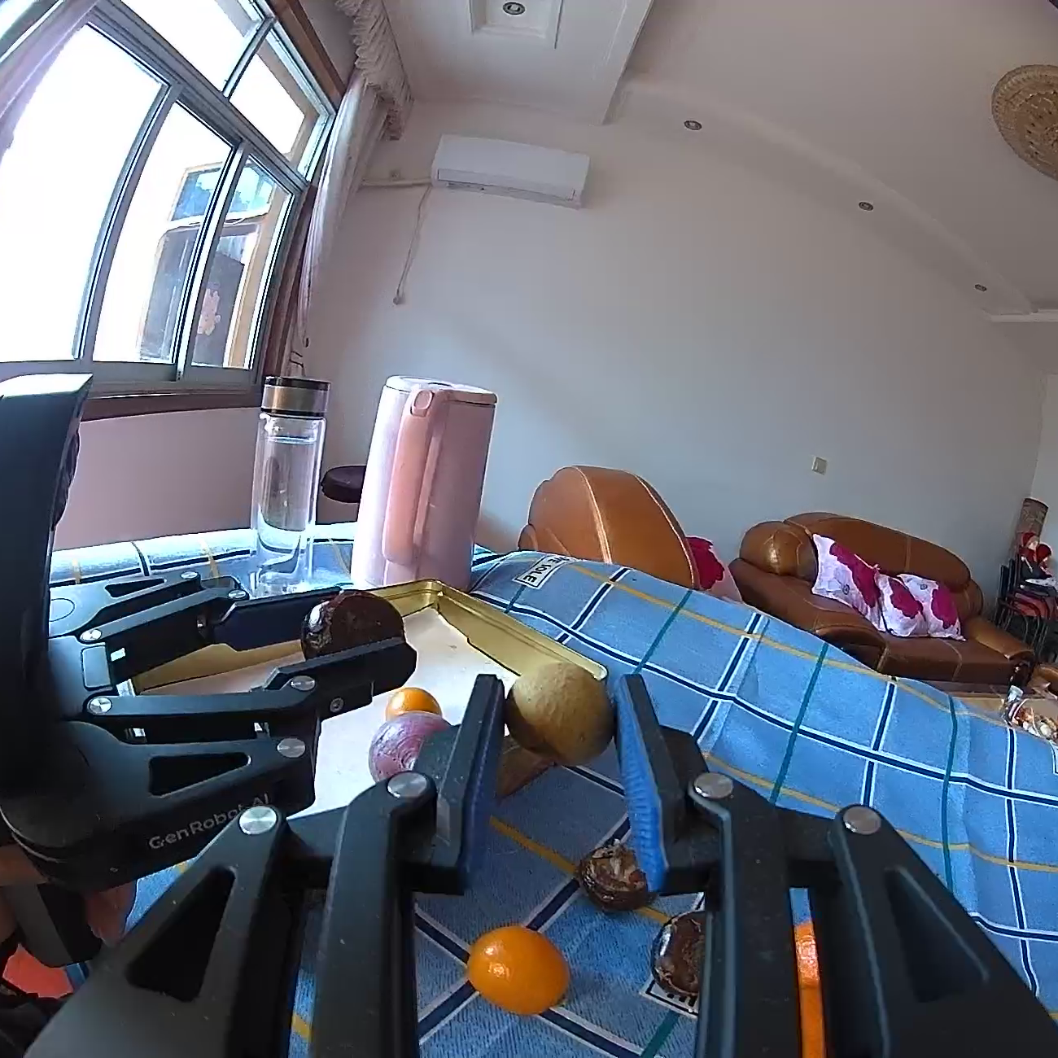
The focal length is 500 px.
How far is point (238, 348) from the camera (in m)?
1.761
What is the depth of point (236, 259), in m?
1.529
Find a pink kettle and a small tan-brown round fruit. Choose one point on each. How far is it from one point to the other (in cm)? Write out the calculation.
Pink kettle: at (424, 479), depth ≈ 42.6 cm
Small tan-brown round fruit: at (559, 714), depth ≈ 11.0 cm
Offset in the image plane ≈ 15.6 cm
Depth offset = 42.6 − 11.0 = 31.6 cm
Distance = √(offset in the image plane² + depth offset²) = √(15.6² + 31.6²) = 35.2 cm
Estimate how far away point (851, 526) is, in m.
2.559
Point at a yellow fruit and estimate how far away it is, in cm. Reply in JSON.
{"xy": [518, 971], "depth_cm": 13.6}
